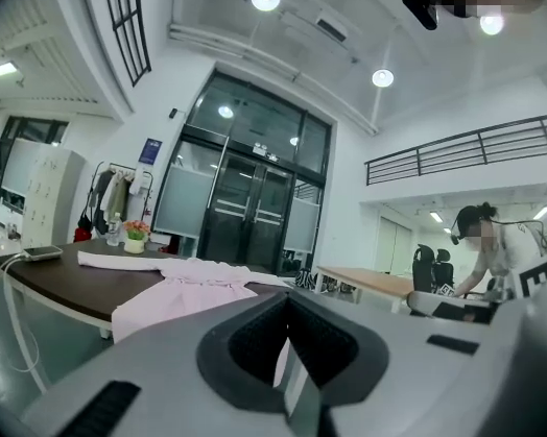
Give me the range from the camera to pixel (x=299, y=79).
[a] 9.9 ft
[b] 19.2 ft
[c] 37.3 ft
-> a
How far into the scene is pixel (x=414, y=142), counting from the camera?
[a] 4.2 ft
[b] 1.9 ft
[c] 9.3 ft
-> c
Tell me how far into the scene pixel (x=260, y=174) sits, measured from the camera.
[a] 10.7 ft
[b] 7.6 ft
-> a
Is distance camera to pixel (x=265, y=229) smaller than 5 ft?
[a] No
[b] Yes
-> a
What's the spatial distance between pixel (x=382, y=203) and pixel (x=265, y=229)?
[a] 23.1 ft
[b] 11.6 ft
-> b
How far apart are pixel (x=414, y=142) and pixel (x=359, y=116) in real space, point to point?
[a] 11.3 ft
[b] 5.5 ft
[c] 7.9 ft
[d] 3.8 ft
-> b
